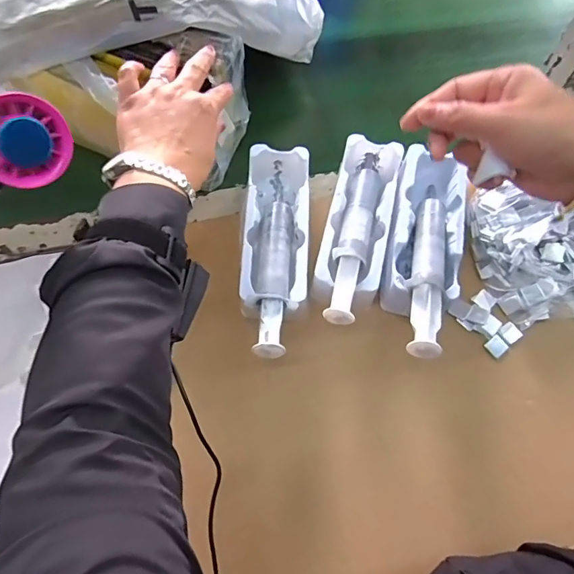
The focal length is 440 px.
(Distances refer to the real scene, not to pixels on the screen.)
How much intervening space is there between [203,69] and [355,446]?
0.398 meters

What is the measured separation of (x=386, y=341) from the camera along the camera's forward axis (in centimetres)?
45.7

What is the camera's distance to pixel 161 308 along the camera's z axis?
0.302m

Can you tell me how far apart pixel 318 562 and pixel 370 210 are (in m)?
0.345

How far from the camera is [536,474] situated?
0.415 meters

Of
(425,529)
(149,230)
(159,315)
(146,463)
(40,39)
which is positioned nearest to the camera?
(146,463)

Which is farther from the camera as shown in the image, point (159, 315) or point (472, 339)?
point (472, 339)

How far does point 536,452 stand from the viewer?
1.394 ft

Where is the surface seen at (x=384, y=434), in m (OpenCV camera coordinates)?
(0.097, 0.146, 0.434)

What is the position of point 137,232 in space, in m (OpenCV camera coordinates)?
(-0.107, -0.039, 0.325)

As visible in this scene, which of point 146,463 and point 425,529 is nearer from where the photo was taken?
point 146,463

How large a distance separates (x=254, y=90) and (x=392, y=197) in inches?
11.94

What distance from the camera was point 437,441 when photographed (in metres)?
0.426

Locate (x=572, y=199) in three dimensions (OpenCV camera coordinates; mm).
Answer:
(200, -61, 303)

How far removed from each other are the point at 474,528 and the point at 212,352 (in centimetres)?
29.8

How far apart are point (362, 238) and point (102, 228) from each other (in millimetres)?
243

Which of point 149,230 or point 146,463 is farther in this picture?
point 149,230

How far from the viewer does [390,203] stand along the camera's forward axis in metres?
0.468

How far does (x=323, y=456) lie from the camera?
0.437m

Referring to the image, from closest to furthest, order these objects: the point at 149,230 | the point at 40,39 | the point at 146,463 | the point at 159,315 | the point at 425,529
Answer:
the point at 146,463
the point at 159,315
the point at 149,230
the point at 425,529
the point at 40,39

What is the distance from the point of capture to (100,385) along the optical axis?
0.246m

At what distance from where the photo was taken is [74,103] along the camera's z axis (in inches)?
18.86

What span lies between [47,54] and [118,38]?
71mm
